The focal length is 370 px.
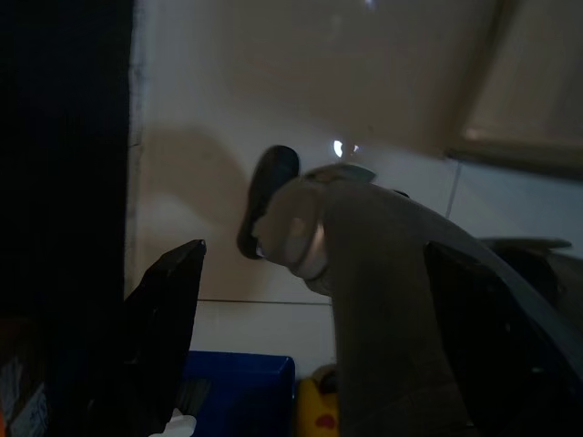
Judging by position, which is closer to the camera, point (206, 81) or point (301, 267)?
point (301, 267)

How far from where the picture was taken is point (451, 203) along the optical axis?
67.4 centimetres

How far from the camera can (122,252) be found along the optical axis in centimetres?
60.8

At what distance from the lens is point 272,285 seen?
0.675 m

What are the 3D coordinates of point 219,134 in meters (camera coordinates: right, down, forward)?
(-0.117, -0.129, 0.583)

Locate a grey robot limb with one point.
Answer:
(374, 274)

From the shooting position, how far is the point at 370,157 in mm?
629

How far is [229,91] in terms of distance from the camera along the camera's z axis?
0.566 m

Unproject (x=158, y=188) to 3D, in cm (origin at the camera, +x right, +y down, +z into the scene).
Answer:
(-21.7, -4.5, 59.3)

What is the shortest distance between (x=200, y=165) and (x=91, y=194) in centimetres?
17.3

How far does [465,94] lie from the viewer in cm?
61.5

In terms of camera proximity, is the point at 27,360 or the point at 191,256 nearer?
the point at 191,256

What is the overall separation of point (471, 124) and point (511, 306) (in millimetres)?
612

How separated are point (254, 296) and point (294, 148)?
275mm

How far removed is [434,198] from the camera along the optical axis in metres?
0.666

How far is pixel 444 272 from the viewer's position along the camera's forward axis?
0.101m

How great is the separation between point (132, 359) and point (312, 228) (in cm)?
19.8
